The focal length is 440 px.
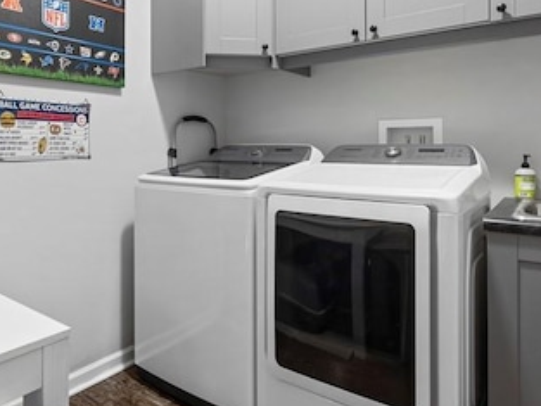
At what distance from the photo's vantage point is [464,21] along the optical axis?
1639 millimetres

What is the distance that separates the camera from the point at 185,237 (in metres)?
1.87

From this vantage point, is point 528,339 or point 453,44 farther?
point 453,44

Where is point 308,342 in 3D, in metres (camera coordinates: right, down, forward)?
(0.12, 0.47, 1.60)

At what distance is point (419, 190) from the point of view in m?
1.41

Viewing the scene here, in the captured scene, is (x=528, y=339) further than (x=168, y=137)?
No

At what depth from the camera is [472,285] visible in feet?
4.94

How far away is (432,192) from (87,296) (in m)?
1.61

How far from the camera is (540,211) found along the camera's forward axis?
1782 millimetres

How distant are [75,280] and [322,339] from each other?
118 centimetres

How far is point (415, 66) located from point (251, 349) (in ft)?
4.87

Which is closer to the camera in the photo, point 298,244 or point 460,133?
point 298,244

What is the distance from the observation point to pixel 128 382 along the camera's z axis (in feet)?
7.10

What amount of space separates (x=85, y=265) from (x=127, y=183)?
447 millimetres

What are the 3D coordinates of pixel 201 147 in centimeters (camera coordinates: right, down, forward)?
(-44, -35, 267)

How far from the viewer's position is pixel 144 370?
2129mm

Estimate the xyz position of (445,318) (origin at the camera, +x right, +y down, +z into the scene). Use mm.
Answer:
(494, 326, 1377)

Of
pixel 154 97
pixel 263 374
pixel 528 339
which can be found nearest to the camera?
pixel 528 339

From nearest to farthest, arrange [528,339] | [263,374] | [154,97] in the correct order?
[528,339] → [263,374] → [154,97]

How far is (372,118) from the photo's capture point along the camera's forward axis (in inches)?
89.4

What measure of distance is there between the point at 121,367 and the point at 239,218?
1.14 meters

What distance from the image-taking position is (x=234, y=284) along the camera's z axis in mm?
1758

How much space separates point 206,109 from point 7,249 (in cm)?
138
